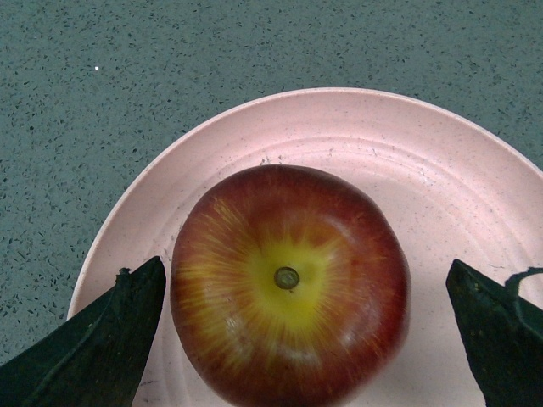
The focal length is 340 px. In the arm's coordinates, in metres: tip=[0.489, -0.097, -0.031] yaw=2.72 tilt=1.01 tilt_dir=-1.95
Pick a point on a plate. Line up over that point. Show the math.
Plate: at (407, 162)
Going straight down, the gripper lands at: (305, 270)
Offset right in the picture ≈ 0.055 m
Offset up in the picture ≈ 0.070 m
Picture right, in the arm's axes = (cos(yaw), sin(yaw)) = (cos(2.72), sin(2.72)) = (-0.912, 0.409)
Picture up, in the arm's axes = (-sin(yaw), cos(yaw)) = (-0.409, -0.912)
Move = offset right × picture right + offset up × picture up = 0.055 × (-0.912, 0.409) + 0.070 × (-0.409, -0.912) = (-0.079, -0.041) m
New position = tip + move = (0.489, -0.097) + (-0.079, -0.041) = (0.410, -0.138) m
Distance to move = √((-0.079)² + (-0.041)²) = 0.089 m
Already lined up (within 0.02 m)? 0.089 ≥ 0.02, so no
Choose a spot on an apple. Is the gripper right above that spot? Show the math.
Apple: at (288, 331)
Going straight down, the gripper lands at: (305, 270)
Offset right in the picture ≈ -0.005 m
Offset up in the picture ≈ -0.019 m
Picture right, in the arm's axes = (cos(yaw), sin(yaw)) = (cos(2.72), sin(2.72)) = (-0.912, 0.409)
Picture up, in the arm's axes = (-sin(yaw), cos(yaw)) = (-0.409, -0.912)
Move = offset right × picture right + offset up × picture up = -0.005 × (-0.912, 0.409) + (-0.019) × (-0.409, -0.912) = (0.012, 0.015) m
New position = tip + move = (0.489, -0.097) + (0.012, 0.015) = (0.501, -0.082) m
Distance to move = √(0.012² + 0.015²) = 0.019 m
Lined up (within 0.02 m)? 0.019 < 0.02, so yes
